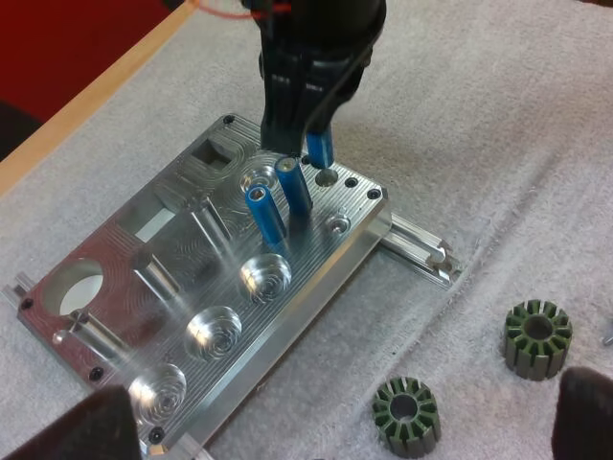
<question>I'd like the distance from the camera to the blue cylinder at [259, 196]. Report lengths in inches. No need to be exact.</question>
<answer>I'd estimate 16 inches.</answer>
<question>Verify: width of the blue cylinder at [259, 196] > 0.3 inches? True or false?</question>
<answer>true</answer>
